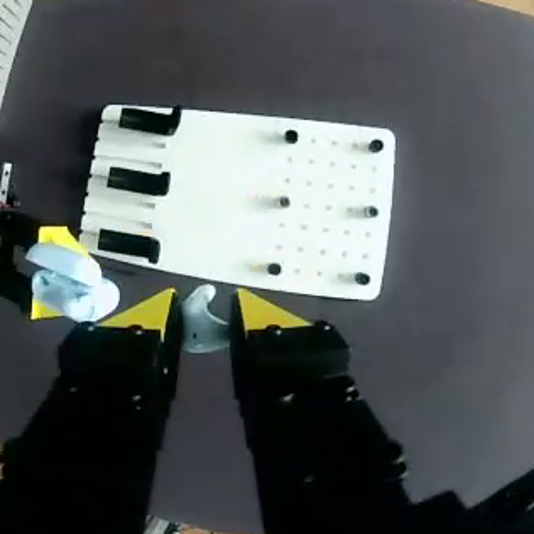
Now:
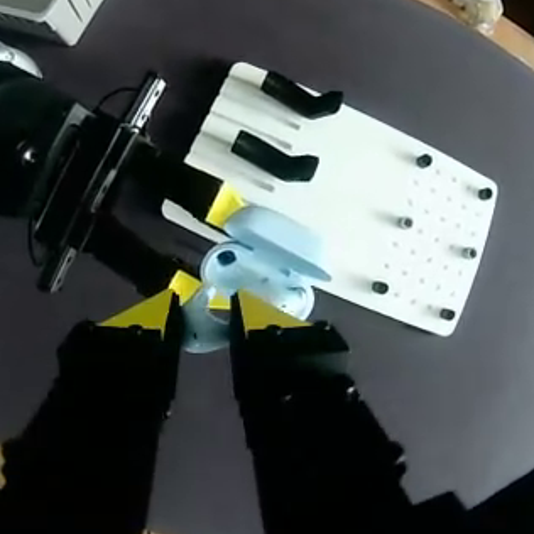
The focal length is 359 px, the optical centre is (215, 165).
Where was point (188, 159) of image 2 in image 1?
[87, 200]
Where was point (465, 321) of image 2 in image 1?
[391, 280]
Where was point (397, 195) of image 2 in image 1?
[271, 177]
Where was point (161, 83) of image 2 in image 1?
[6, 165]
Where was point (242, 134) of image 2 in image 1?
[112, 170]
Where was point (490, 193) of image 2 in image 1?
[382, 143]
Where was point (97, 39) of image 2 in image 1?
[10, 119]
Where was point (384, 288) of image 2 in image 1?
[278, 268]
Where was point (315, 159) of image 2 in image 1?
[167, 174]
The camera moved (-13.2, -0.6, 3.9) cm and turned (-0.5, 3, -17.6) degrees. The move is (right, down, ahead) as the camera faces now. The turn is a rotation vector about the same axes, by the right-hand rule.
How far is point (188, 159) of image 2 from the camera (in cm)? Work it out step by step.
Match in image 1: (87, 200)
Lens distortion: too large to triangulate
Estimated depth: about 30.8 cm
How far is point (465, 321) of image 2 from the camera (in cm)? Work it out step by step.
Match in image 1: (391, 280)
Lens distortion: too large to triangulate
Estimated depth: about 26.0 cm
